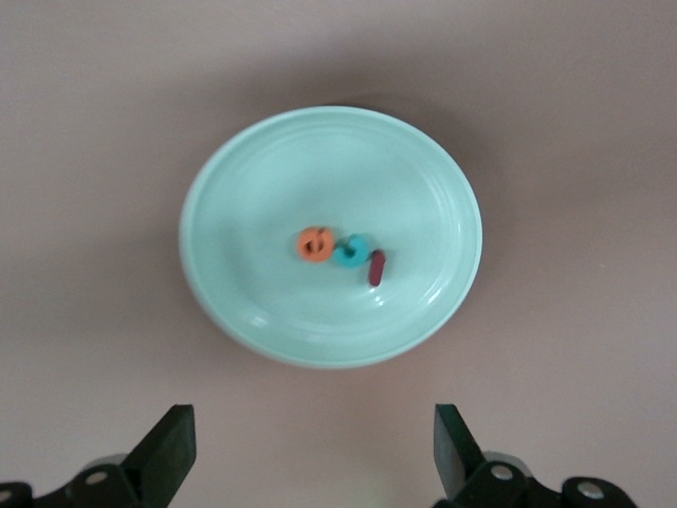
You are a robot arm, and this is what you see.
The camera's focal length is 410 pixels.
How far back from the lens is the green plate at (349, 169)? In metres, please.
0.266 m
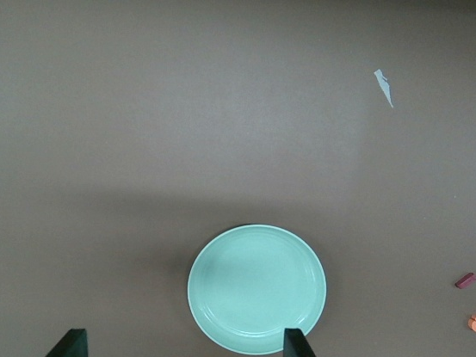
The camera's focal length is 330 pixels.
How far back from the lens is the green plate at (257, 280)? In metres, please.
0.493 m
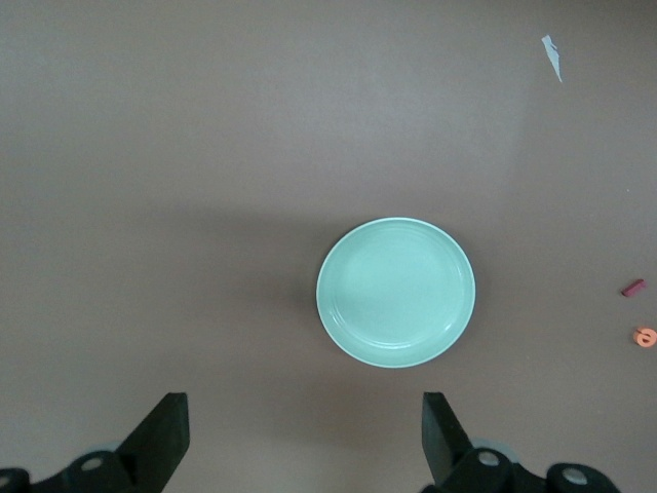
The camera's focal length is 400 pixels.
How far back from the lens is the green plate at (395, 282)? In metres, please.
0.514 m
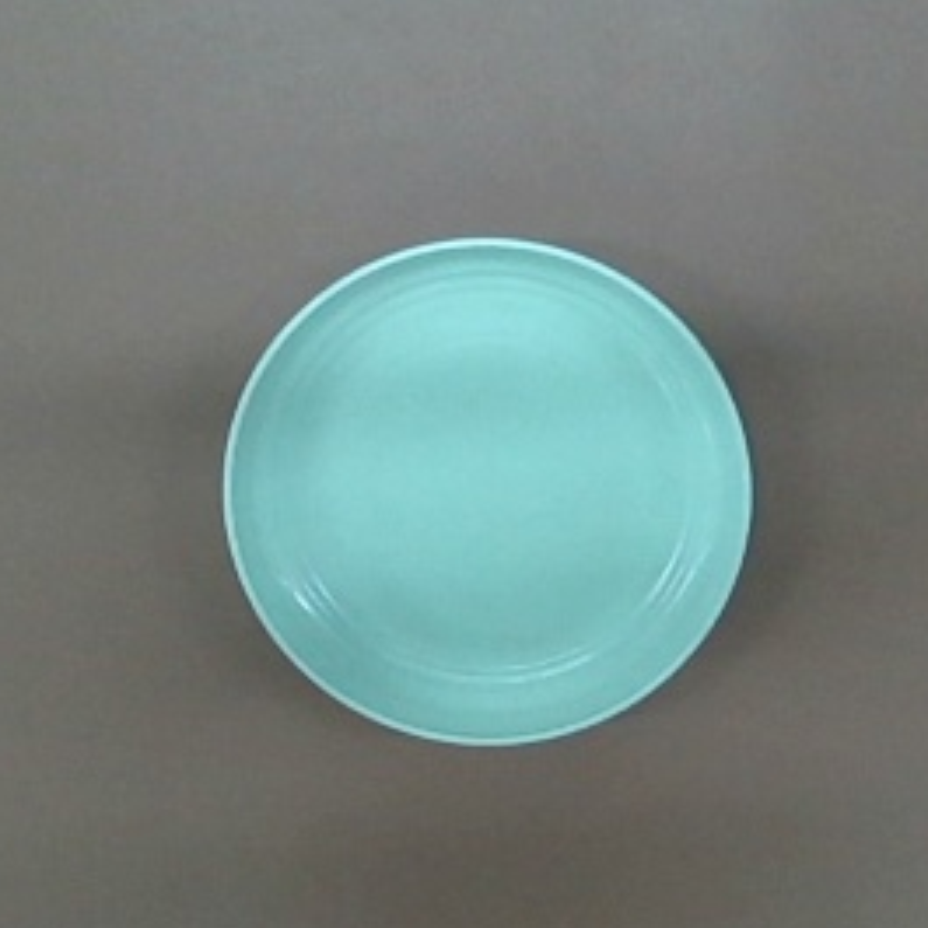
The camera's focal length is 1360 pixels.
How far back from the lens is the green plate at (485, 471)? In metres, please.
0.526 m
